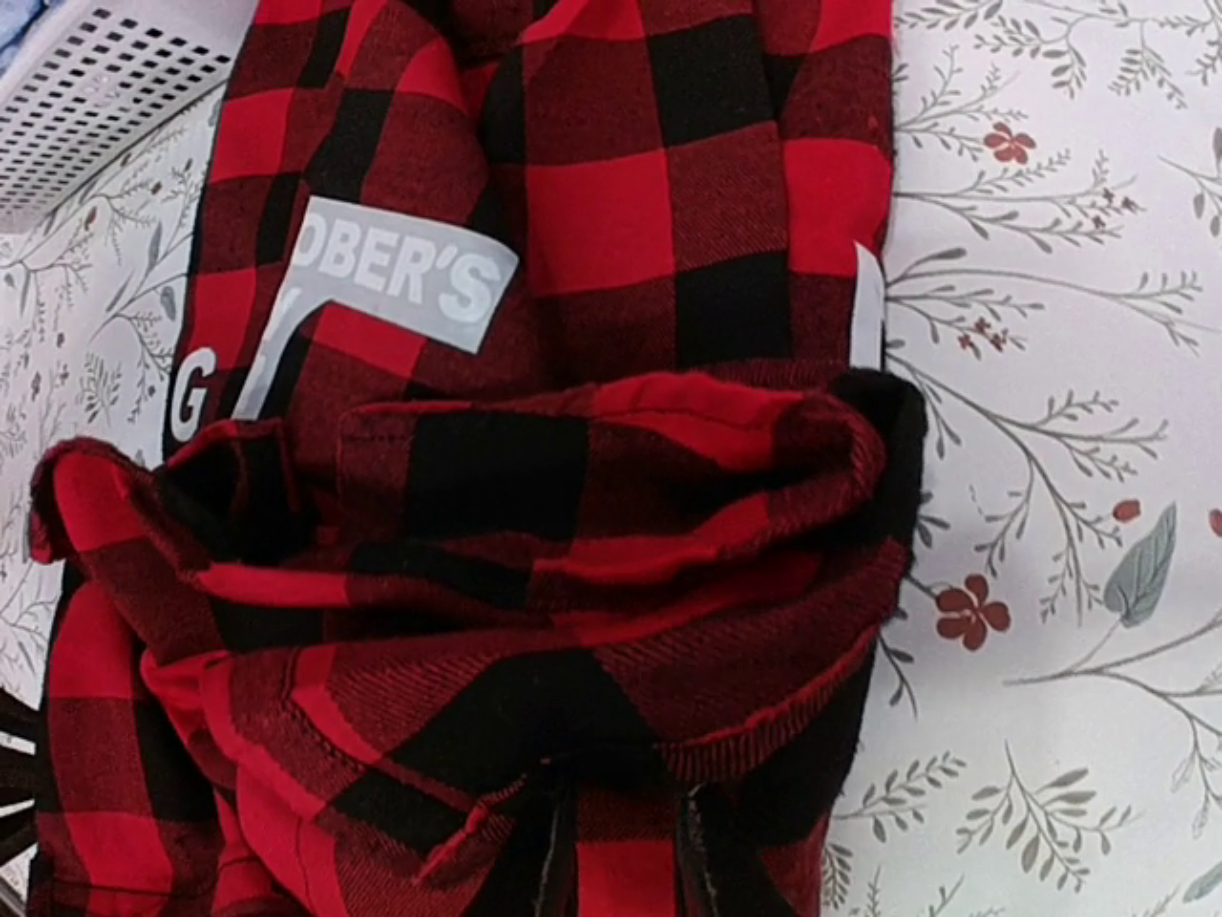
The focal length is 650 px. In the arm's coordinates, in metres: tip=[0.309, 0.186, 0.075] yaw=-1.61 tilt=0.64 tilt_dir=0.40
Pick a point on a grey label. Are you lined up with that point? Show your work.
Grey label: at (430, 277)
Spot straight below the gripper: (623, 788)
Gap right in the image: about -0.054 m
Gap up in the image: about 0.103 m
Image right, in the arm's axes = (cos(yaw), sin(yaw)) = (cos(-1.61), sin(-1.61)) = (-0.039, -0.999)
Image up, in the arm's axes = (-sin(yaw), cos(yaw)) = (0.999, -0.039)
Move = gap right * image right + gap up * image up = -0.054 * (-0.039, -0.999) + 0.103 * (0.999, -0.039) = (0.105, 0.050) m
Goal = tip + move = (0.309, 0.186) + (0.105, 0.050) = (0.414, 0.236) m
Length of the move = sqrt(0.105^2 + 0.050^2) = 0.116 m
Lined up (within 0.02 m)? 0.116 >= 0.02, so no
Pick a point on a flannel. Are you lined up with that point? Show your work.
Flannel: at (499, 631)
Spot straight below the gripper: (623, 788)
Gap right in the image: about -0.020 m
Gap up in the image: about 0.025 m
Image right, in the arm's axes = (cos(yaw), sin(yaw)) = (cos(-1.61), sin(-1.61)) = (-0.039, -0.999)
Image up, in the arm's axes = (-sin(yaw), cos(yaw)) = (0.999, -0.039)
Move = gap right * image right + gap up * image up = -0.020 * (-0.039, -0.999) + 0.025 * (0.999, -0.039) = (0.026, 0.019) m
Goal = tip + move = (0.309, 0.186) + (0.026, 0.019) = (0.335, 0.205) m
Length of the move = sqrt(0.026^2 + 0.019^2) = 0.032 m
Lined up (within 0.02 m)? 0.032 >= 0.02, so no
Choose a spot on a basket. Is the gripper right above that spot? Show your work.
Basket: at (104, 67)
Spot straight below the gripper: (623, 788)
Gap right in the image: about -0.226 m
Gap up in the image: about 0.235 m
Image right, in the arm's axes = (cos(yaw), sin(yaw)) = (cos(-1.61), sin(-1.61)) = (-0.039, -0.999)
Image up, in the arm's axes = (-sin(yaw), cos(yaw)) = (0.999, -0.039)
Move = gap right * image right + gap up * image up = -0.226 * (-0.039, -0.999) + 0.235 * (0.999, -0.039) = (0.244, 0.217) m
Goal = tip + move = (0.309, 0.186) + (0.244, 0.217) = (0.553, 0.403) m
Length of the move = sqrt(0.244^2 + 0.217^2) = 0.327 m
Lined up (within 0.02 m)? 0.327 >= 0.02, so no
